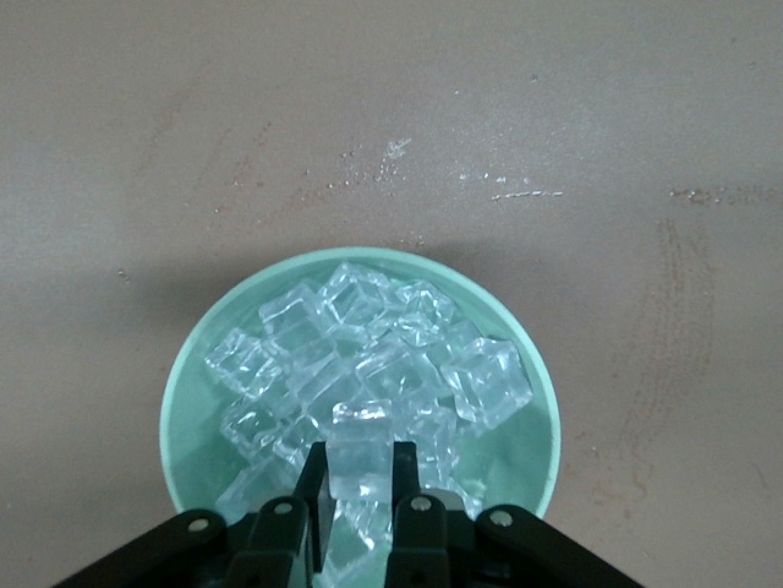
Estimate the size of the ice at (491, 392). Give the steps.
Real size ≈ 2.9 cm
Edges: (470, 345), (504, 421)
Size in the image = sqrt((504 - 470)^2 + (421 - 345)^2) = 83 px
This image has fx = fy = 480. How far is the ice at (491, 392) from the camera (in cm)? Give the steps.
Depth = focal length * real size / size in the image = 480 * 2.9 / 83 = 16.8 cm
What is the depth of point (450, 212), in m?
0.199
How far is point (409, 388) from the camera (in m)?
0.166
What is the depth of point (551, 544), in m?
0.099
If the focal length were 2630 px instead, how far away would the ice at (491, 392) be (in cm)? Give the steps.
Depth = focal length * real size / size in the image = 2630 * 2.9 / 83 = 91.9 cm
